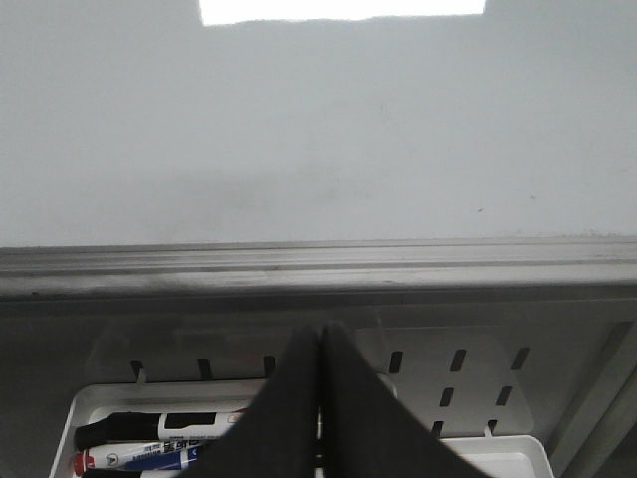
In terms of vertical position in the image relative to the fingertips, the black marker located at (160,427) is further down.
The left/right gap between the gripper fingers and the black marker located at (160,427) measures 95 millimetres to the left.
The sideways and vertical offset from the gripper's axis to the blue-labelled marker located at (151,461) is 96 millimetres to the left and 152 millimetres down.
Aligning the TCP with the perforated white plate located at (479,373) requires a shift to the right.
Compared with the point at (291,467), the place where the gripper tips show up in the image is higher.
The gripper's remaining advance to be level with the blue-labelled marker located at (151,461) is 119 millimetres.
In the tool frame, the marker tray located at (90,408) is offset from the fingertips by 143 millimetres to the left, 141 millimetres down and 151 millimetres forward.
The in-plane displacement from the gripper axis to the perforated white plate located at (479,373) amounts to 103 millimetres to the right and 128 millimetres down.
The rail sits 82 millimetres from the gripper's fingertips.
